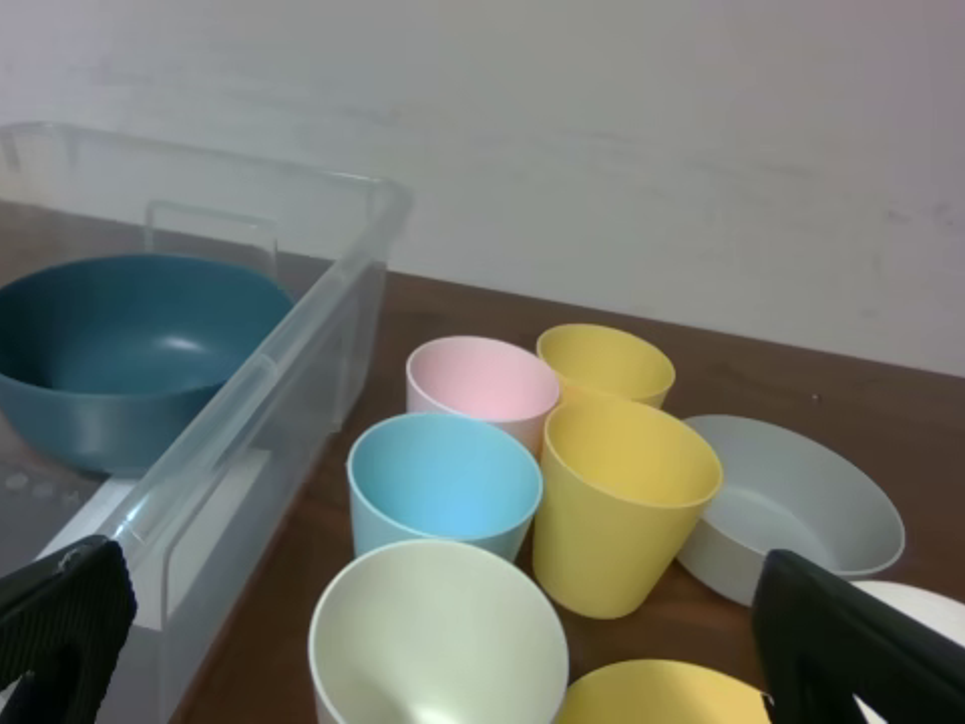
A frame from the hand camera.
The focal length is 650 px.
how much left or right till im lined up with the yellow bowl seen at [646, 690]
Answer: 7.6 cm to the right
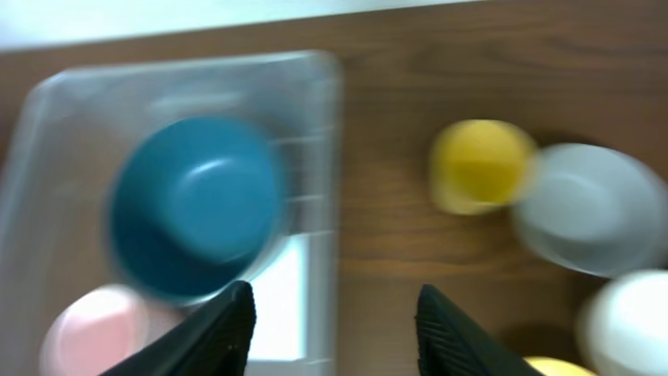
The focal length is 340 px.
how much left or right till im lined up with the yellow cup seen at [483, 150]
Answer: 14.3 cm to the right
